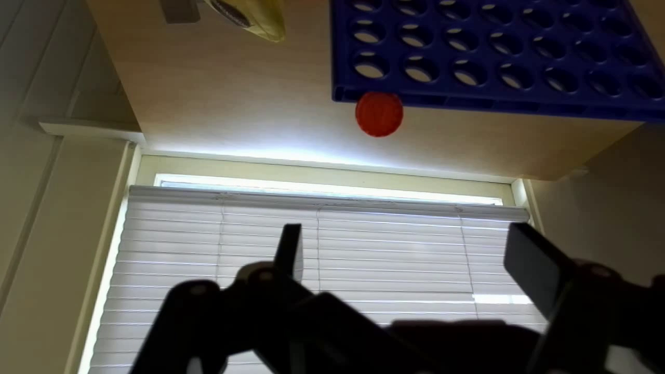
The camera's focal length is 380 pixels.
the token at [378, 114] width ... 3.1 cm
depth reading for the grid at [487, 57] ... 27.2 cm
